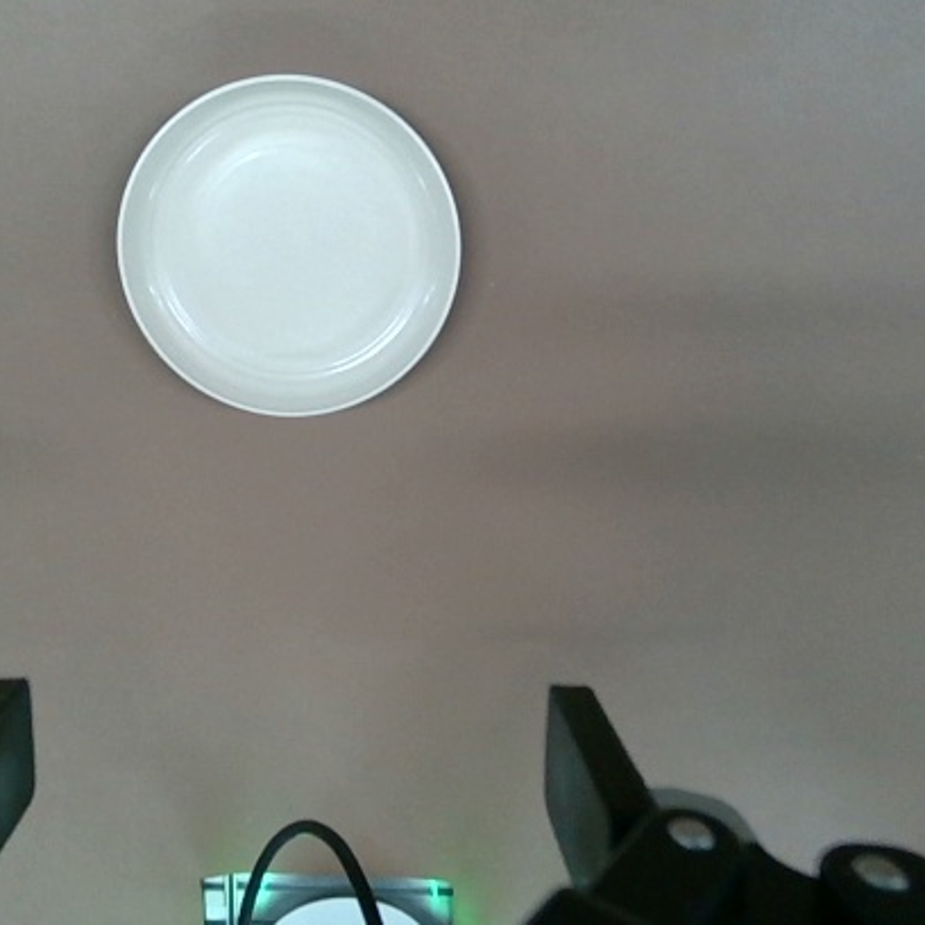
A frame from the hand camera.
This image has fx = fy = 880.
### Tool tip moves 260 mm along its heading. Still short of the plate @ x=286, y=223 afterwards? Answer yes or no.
Yes.

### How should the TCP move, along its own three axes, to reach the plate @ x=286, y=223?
26 mm left, then 113 mm up, then 377 mm forward.

